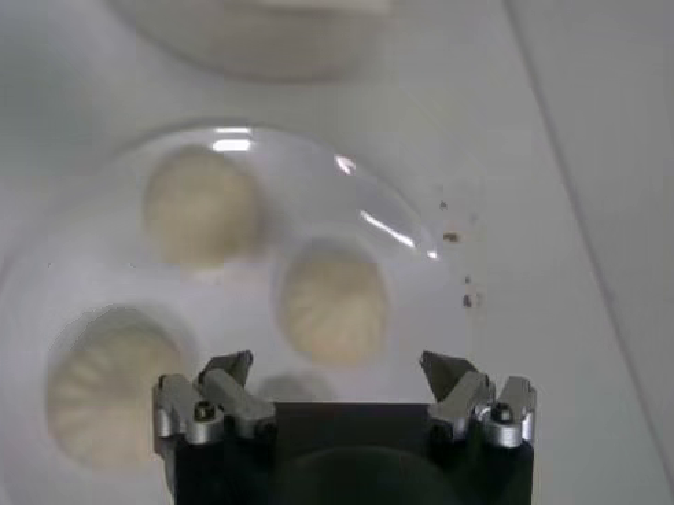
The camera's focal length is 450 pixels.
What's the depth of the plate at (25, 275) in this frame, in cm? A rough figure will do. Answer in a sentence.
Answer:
The z-distance from the camera to the plate at (25, 275) is 26cm.
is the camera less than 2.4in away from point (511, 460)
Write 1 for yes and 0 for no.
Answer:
0
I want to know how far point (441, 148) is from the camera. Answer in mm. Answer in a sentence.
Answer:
The range from the camera to point (441, 148) is 375mm.
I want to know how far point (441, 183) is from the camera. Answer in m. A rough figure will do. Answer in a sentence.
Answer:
The distance between the lens and point (441, 183) is 0.37m.
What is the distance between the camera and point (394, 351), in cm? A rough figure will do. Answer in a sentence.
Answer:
Point (394, 351) has a depth from the camera of 33cm.
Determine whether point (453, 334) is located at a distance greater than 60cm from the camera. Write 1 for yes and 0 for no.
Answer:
0
